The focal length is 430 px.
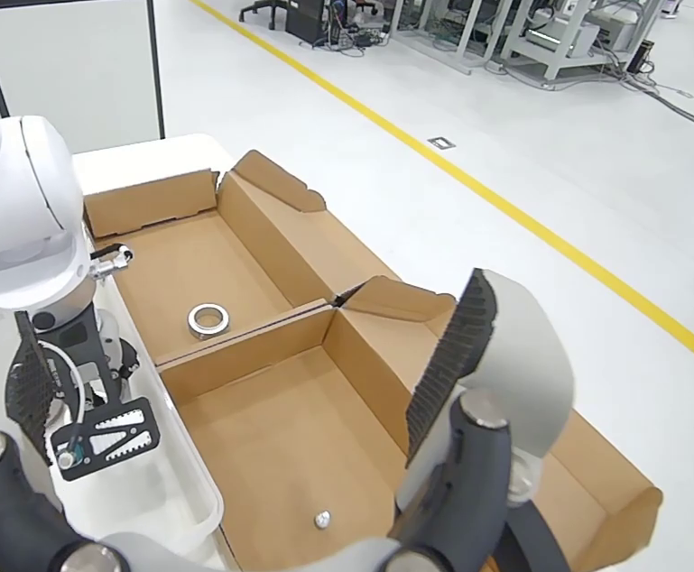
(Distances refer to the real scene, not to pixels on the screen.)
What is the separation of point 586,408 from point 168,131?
221.1cm

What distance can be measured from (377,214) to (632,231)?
1217 mm

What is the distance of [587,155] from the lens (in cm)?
274.8

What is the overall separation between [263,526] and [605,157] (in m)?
3.02

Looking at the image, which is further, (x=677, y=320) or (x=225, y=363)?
(x=677, y=320)

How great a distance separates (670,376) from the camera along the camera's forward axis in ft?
5.31

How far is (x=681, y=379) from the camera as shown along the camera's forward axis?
161.6 centimetres

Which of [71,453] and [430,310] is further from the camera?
[430,310]

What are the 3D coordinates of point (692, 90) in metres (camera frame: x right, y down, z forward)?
(2.866, -1.626, 3.997)

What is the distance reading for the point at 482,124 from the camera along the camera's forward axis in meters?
2.83

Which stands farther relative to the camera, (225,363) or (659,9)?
(659,9)

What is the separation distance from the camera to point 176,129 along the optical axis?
223.5cm

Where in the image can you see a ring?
(208, 317)

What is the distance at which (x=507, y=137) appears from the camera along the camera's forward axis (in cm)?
274.9

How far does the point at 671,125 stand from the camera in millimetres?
3366

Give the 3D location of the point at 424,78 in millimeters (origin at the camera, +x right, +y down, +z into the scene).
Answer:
(532, -1496, 3261)

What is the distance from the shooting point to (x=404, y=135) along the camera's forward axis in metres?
2.56

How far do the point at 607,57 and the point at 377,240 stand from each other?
10.558ft
